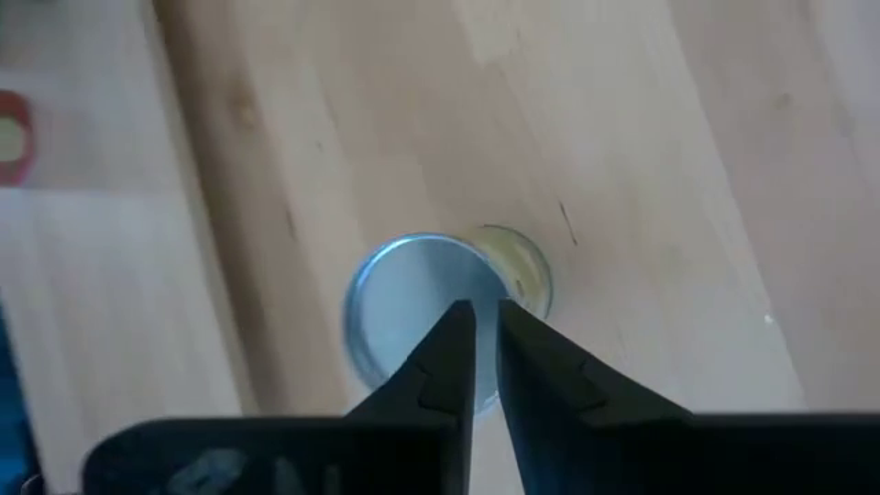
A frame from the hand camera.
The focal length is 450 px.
Work out how far the can at pixel (389, 311) is from the camera's viewpoint. Answer in inches. Use a full sentence.
The camera is separated from the can at pixel (389, 311) by 5.5 in.

How much do the fingers need to go left or right to get in line with the can at pixel (389, 311)? Answer in inches. Use a full sentence.
Measured left/right from the fingertips, the can at pixel (389, 311) sits 1.0 in left.

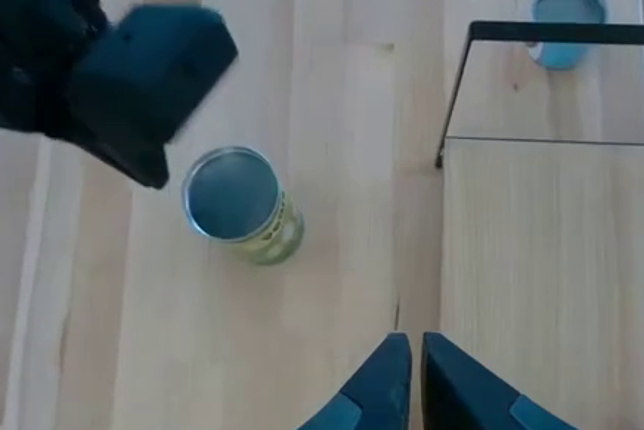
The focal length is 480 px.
Work out how far the can at pixel (242, 212) is from the camera's viewpoint. Answer in inches. Use a full sentence.
The camera is separated from the can at pixel (242, 212) by 12.9 in.

How much do the fingers need to go left or right to get in line with the can at pixel (242, 212)? Answer in inches. Use a full sentence.
Measured left/right from the fingertips, the can at pixel (242, 212) sits 3.8 in left.

